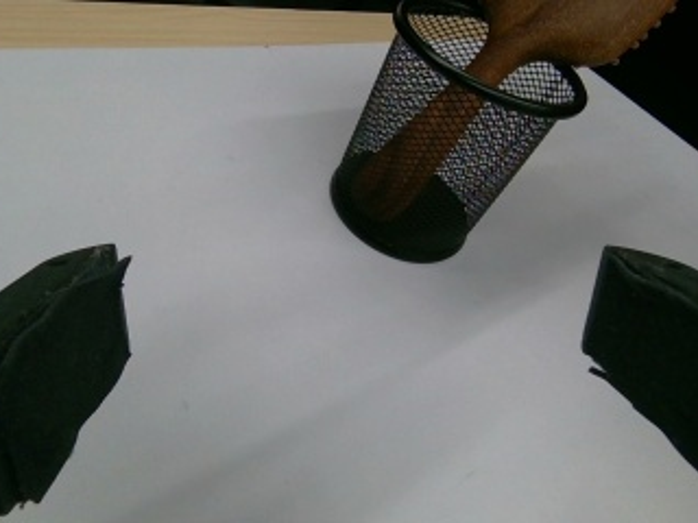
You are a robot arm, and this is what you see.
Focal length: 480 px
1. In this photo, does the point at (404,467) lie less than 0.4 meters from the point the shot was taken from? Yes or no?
yes
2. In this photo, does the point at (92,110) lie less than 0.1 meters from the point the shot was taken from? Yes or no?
no
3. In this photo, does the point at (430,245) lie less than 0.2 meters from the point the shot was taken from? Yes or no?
no
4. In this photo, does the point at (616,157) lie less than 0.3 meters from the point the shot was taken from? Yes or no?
no
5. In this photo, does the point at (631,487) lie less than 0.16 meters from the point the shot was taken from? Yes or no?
no
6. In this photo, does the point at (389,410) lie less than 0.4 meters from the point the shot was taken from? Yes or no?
yes
